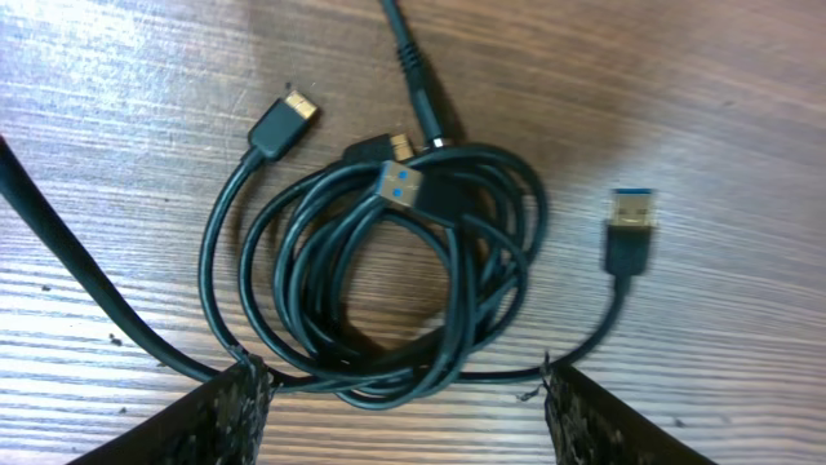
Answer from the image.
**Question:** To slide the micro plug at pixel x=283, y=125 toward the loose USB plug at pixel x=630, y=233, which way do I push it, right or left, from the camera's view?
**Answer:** right

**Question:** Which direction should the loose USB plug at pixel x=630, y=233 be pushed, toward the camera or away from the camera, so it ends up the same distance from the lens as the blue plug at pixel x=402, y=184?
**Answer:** toward the camera

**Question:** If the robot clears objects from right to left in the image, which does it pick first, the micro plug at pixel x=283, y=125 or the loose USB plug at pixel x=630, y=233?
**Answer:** the loose USB plug

